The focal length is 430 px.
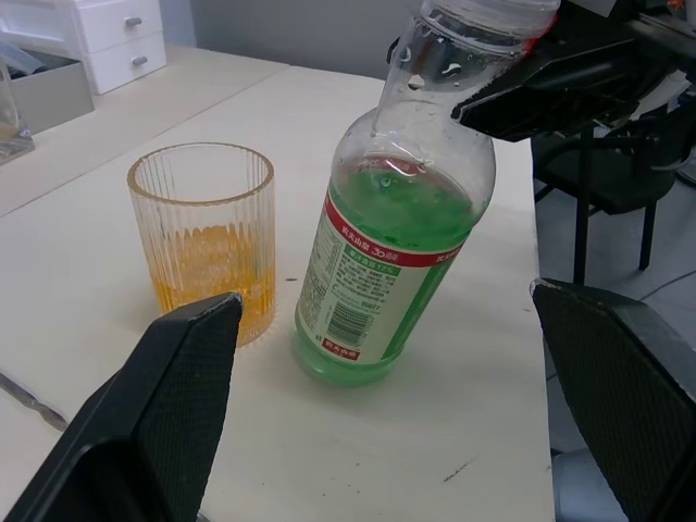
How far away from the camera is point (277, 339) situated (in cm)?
25.0

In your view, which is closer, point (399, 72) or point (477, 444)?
point (399, 72)

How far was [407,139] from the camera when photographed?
153 mm

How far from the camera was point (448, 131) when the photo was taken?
0.482 ft

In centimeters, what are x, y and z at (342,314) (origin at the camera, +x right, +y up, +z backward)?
(-0.3, -2.6, -19.2)

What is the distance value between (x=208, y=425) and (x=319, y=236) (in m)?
0.119

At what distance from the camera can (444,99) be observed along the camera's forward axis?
0.459ft

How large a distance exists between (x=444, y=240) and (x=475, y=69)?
0.061 meters

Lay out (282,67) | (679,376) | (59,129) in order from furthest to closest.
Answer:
(282,67)
(59,129)
(679,376)

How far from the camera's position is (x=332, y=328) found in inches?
7.87

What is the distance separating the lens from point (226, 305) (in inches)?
3.59

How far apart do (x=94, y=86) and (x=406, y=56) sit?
52.6cm

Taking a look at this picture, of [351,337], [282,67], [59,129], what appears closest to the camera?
[351,337]

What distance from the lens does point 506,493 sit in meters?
0.188

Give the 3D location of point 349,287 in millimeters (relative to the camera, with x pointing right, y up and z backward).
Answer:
(1, -13, -181)

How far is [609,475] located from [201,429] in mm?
71

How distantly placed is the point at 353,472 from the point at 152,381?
0.154 metres

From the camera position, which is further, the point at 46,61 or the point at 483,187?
the point at 46,61

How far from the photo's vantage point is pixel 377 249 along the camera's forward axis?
165 millimetres

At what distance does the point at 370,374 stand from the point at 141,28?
1.950 ft

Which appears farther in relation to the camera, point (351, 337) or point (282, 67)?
point (282, 67)

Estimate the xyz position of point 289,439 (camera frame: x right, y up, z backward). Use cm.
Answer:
(-2.7, -8.6, -20.1)

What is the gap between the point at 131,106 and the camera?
51.4 centimetres
